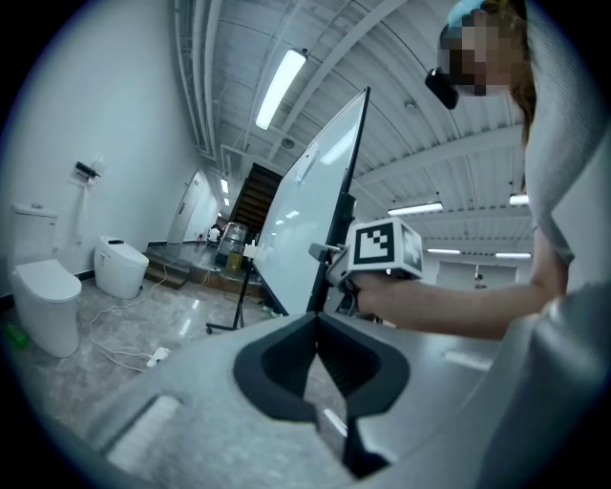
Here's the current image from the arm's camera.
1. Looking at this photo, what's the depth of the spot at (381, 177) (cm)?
210.3
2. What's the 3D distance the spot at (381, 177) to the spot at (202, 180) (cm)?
430.6
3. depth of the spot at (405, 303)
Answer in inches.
4.9
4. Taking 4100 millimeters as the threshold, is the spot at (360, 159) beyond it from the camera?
no
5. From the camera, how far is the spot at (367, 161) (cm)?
209.5
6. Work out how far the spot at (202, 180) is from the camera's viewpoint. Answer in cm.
324.7
